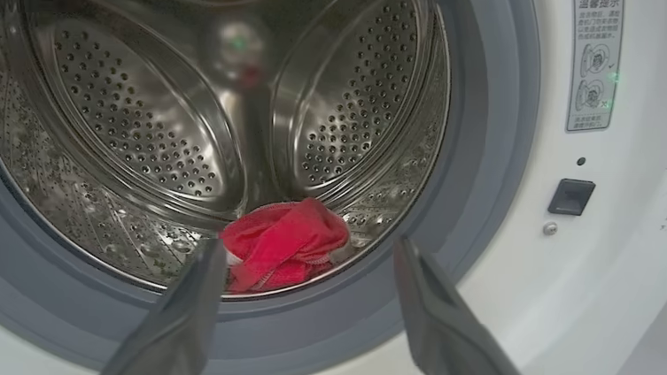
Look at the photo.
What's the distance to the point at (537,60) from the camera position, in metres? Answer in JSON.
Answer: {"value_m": 0.205}
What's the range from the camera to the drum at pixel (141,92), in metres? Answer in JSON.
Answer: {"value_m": 0.493}
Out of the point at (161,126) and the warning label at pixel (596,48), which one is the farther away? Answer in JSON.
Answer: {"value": "point at (161,126)"}
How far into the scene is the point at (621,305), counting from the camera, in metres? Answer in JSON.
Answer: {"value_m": 0.272}
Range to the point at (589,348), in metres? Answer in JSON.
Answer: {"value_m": 0.287}
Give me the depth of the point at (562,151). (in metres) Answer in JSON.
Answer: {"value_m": 0.233}
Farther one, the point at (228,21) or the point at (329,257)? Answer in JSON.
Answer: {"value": "point at (228,21)"}
